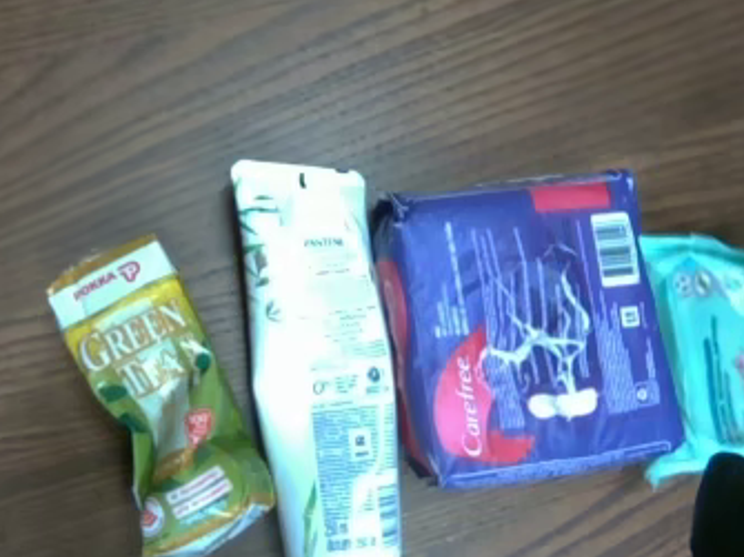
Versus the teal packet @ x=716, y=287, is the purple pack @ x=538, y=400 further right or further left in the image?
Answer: left
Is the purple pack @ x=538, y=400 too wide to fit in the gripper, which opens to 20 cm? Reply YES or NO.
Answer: NO
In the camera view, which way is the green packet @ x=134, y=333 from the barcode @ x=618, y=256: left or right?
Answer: left
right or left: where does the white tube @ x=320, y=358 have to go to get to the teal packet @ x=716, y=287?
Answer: right
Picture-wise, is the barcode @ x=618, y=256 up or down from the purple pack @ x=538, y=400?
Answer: up
